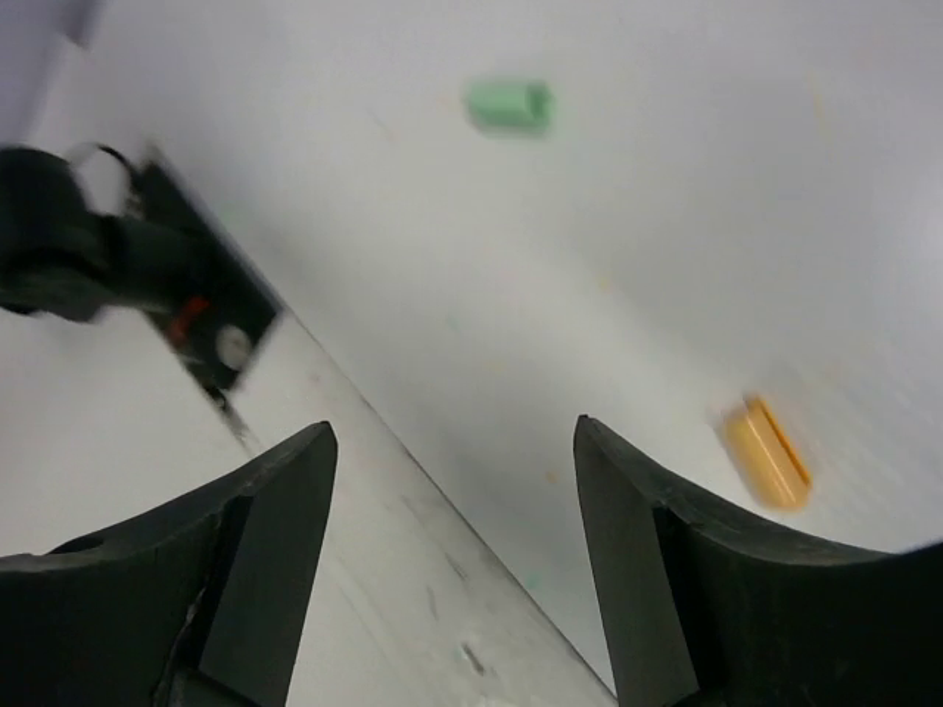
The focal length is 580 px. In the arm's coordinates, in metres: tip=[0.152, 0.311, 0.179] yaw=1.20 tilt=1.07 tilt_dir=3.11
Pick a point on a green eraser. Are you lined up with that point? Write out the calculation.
Green eraser: pixel (498, 103)
Spot straight below the gripper: (624, 424)
Gap right in the picture ≈ -0.047 m
Gap up in the picture ≈ 0.156 m
Picture right, in the arm's axes = (cos(yaw), sin(yaw)) = (cos(1.20), sin(1.20)) = (0.362, 0.932)
Picture up, in the arm's axes = (-sin(yaw), cos(yaw)) = (-0.932, 0.362)
Move = gap right * picture right + gap up * picture up = -0.047 * (0.362, 0.932) + 0.156 * (-0.932, 0.362) = (-0.162, 0.013) m
Goal = tip + move = (0.152, 0.311) + (-0.162, 0.013) = (-0.010, 0.324) m
Distance to move = sqrt((-0.162)^2 + 0.013^2) = 0.163 m
Lined up (within 0.02 m)? 0.163 >= 0.02, so no
